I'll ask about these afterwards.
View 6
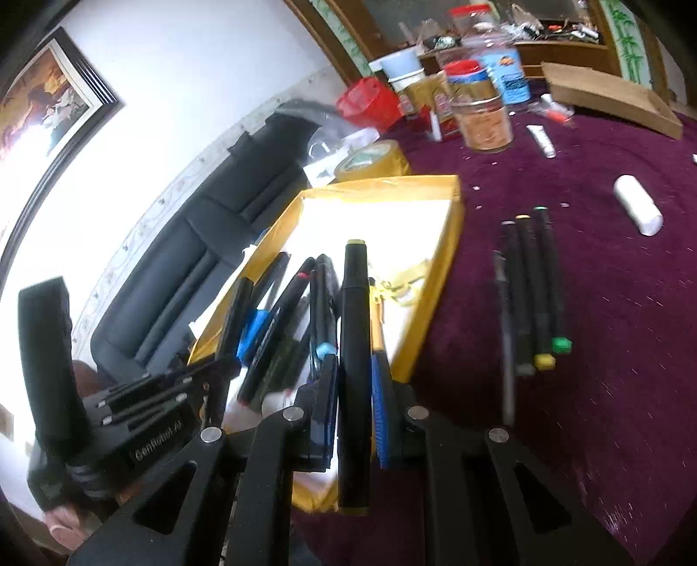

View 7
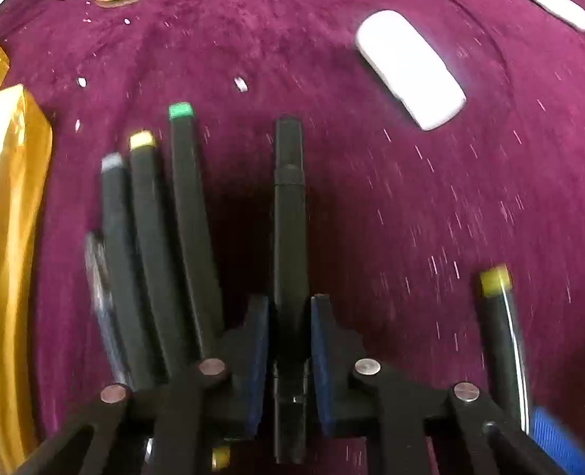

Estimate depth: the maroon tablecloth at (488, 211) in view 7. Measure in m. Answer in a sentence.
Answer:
The maroon tablecloth at (488, 211) in view 7 sits about 0.143 m away.
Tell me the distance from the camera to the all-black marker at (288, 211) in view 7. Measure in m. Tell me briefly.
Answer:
Close to 0.126 m.
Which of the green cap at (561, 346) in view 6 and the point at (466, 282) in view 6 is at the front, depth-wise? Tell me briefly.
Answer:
The green cap at (561, 346) in view 6, I think.
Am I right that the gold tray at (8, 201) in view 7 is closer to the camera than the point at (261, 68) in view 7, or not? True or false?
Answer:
True.
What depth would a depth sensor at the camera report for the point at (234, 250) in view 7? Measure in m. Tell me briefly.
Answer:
0.135 m.
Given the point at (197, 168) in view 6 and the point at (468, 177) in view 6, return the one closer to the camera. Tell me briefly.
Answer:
The closer one is the point at (468, 177) in view 6.
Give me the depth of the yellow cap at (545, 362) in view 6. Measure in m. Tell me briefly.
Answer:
0.136 m from the camera.
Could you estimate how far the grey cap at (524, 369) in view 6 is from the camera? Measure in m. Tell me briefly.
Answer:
Roughly 0.141 m from the viewpoint.
